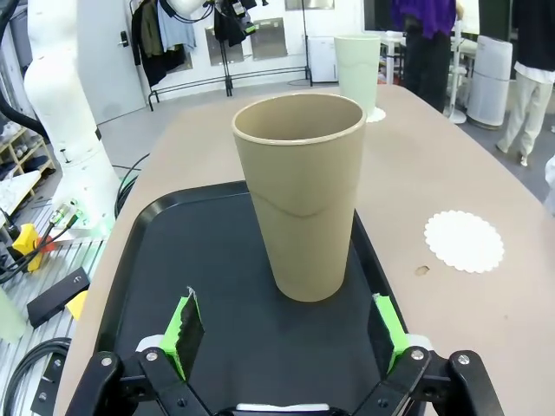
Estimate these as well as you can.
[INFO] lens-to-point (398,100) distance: 0.645 m
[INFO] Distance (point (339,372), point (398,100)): 0.614 m
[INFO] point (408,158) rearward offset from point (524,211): 0.119 m
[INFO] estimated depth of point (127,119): 3.517 m
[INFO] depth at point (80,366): 0.227 m
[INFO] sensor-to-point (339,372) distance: 0.213 m
